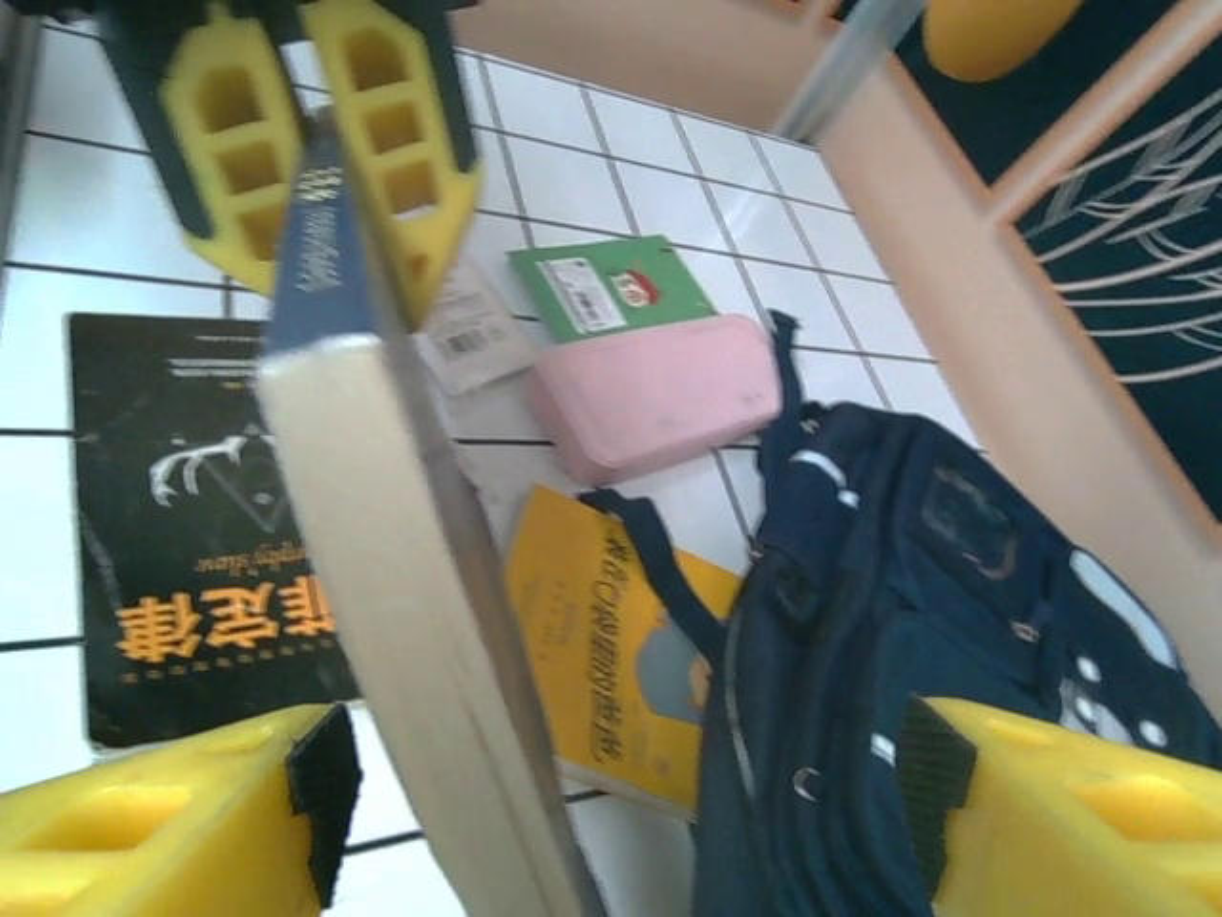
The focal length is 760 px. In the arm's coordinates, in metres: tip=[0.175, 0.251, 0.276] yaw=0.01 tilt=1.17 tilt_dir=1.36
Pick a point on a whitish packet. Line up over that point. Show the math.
Whitish packet: pixel (470, 339)
Going straight down, the gripper lands: below the image
Gap right in the image ≈ 0.021 m
Gap up in the image ≈ 0.318 m
Image right, in the arm's axes = (cos(yaw), sin(yaw)) = (cos(0.01), sin(0.01)) = (1.000, 0.010)
Image up, in the arm's axes = (-sin(yaw), cos(yaw)) = (-0.010, 1.000)
Move = gap right × image right + gap up × image up = 0.021 × (1.000, 0.010) + 0.318 × (-0.010, 1.000) = (0.018, 0.318) m
Goal = tip + move = (0.175, 0.251) + (0.018, 0.318) = (0.193, 0.569) m
Distance to move = √(0.018² + 0.318²) = 0.319 m
Lined up already (within 0.02 m)? 0.319 ≥ 0.02, so no
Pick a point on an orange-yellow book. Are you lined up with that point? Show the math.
Orange-yellow book: pixel (611, 650)
Going straight down, the gripper lands: below the image
Gap right in the image ≈ 0.115 m
Gap up in the image ≈ 0.130 m
Image right, in the arm's axes = (cos(yaw), sin(yaw)) = (cos(0.01), sin(0.01)) = (1.000, 0.010)
Image up, in the arm's axes = (-sin(yaw), cos(yaw)) = (-0.010, 1.000)
Move = gap right × image right + gap up × image up = 0.115 × (1.000, 0.010) + 0.130 × (-0.010, 1.000) = (0.114, 0.131) m
Goal = tip + move = (0.175, 0.251) + (0.114, 0.131) = (0.289, 0.382) m
Distance to move = √(0.114² + 0.131²) = 0.174 m
Lined up (within 0.02 m)? 0.174 ≥ 0.02, so no
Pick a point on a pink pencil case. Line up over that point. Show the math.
Pink pencil case: pixel (659, 394)
Going straight down, the gripper lands: below the image
Gap right in the image ≈ 0.141 m
Gap up in the image ≈ 0.300 m
Image right, in the arm's axes = (cos(yaw), sin(yaw)) = (cos(0.01), sin(0.01)) = (1.000, 0.010)
Image up, in the arm's axes = (-sin(yaw), cos(yaw)) = (-0.010, 1.000)
Move = gap right × image right + gap up × image up = 0.141 × (1.000, 0.010) + 0.300 × (-0.010, 1.000) = (0.138, 0.301) m
Goal = tip + move = (0.175, 0.251) + (0.138, 0.301) = (0.313, 0.552) m
Distance to move = √(0.138² + 0.301²) = 0.331 m
Lined up already (within 0.02 m)? 0.331 ≥ 0.02, so no
